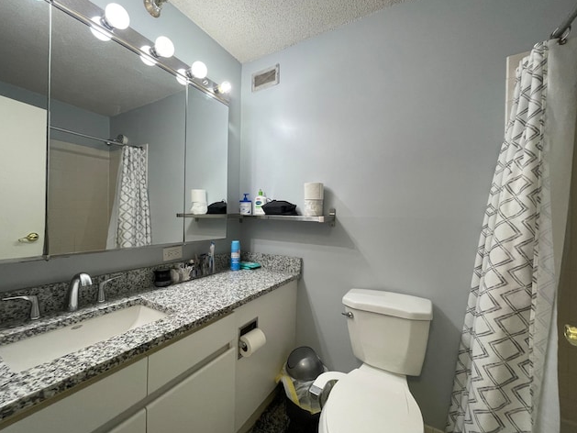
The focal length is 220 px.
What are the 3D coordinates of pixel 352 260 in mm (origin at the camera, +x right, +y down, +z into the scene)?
(407, 281, 1379)

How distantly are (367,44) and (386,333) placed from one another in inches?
65.7

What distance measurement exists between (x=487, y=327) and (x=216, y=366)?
112 cm

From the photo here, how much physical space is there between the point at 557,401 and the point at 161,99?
214cm

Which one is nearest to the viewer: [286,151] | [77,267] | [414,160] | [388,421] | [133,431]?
[133,431]

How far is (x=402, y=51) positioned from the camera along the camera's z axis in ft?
4.06

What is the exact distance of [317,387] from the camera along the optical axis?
1.13 m

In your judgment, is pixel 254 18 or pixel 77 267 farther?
pixel 254 18

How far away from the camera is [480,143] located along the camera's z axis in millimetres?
1071

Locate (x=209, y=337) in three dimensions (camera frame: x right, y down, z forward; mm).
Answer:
(-330, 504, 915)

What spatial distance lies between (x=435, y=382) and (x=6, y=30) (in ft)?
7.97

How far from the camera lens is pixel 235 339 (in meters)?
1.05

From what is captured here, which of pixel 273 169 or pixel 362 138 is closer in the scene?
pixel 362 138

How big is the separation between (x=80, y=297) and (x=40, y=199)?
1.44 ft

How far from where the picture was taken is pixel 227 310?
3.21 feet

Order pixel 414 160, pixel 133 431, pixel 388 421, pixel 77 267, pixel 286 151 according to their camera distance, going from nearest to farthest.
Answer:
pixel 133 431, pixel 388 421, pixel 77 267, pixel 414 160, pixel 286 151

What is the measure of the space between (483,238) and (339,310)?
2.86 ft

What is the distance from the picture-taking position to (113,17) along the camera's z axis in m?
0.99

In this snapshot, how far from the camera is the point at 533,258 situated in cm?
81

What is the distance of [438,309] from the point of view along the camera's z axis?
1.16 meters

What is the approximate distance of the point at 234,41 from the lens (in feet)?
5.08

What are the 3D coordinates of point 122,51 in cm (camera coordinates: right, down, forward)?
(-84, -83, 110)

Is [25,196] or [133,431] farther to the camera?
[25,196]
